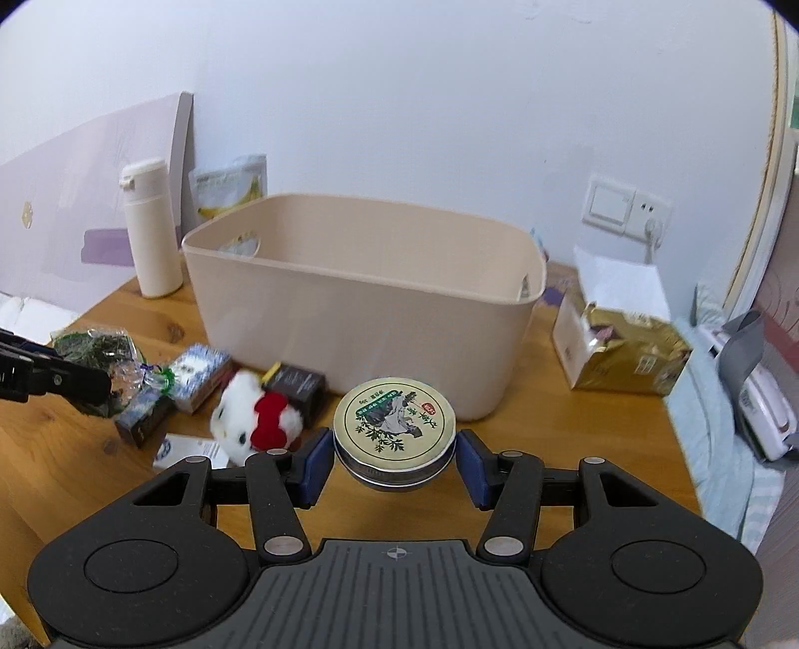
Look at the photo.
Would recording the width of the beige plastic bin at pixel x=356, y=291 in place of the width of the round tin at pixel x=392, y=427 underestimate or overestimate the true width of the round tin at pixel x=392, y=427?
Overestimate.
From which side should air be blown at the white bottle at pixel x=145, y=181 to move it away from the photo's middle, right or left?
Right.
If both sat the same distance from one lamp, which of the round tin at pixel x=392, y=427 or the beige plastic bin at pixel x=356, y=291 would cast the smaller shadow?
The round tin.
